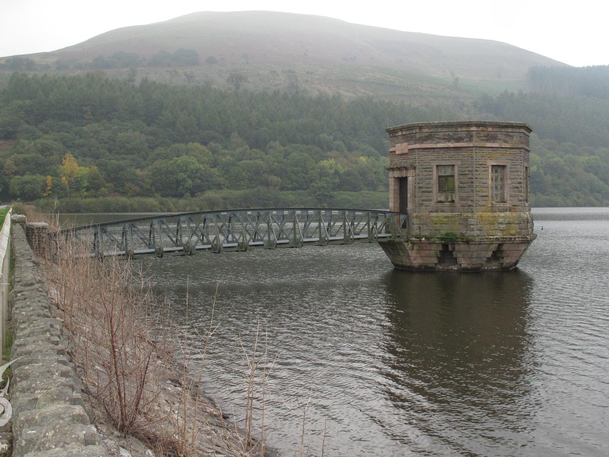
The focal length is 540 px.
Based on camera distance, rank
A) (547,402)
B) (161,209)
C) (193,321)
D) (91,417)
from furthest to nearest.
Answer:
1. (161,209)
2. (193,321)
3. (547,402)
4. (91,417)

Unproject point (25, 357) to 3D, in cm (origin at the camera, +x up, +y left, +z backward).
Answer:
(-131, 283, -547)

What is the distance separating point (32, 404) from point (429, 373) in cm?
896

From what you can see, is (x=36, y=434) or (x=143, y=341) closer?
(x=36, y=434)

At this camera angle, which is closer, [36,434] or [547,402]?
[36,434]

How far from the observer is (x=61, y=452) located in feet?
12.1

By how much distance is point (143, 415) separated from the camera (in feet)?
22.1

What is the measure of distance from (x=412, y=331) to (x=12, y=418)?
12.0m

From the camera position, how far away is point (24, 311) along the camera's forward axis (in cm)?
718

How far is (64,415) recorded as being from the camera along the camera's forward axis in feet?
13.8

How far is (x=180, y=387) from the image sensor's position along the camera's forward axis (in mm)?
10122

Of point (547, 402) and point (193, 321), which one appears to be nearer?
point (547, 402)

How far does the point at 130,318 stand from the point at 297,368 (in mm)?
3817

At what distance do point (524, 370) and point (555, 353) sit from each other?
1771mm

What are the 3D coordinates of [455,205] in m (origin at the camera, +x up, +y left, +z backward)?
(1.08, -6.95, -25.07)

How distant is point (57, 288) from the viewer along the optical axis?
1288cm

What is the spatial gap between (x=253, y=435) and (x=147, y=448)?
291 cm

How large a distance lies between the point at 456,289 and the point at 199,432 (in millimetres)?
15598

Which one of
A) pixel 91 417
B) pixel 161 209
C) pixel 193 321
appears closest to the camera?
pixel 91 417

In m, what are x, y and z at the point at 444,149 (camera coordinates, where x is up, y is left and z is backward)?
(3.61, -6.38, -24.80)

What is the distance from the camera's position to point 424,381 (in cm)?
1135

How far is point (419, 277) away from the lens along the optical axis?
2480cm

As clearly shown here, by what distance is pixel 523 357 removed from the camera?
13.0m
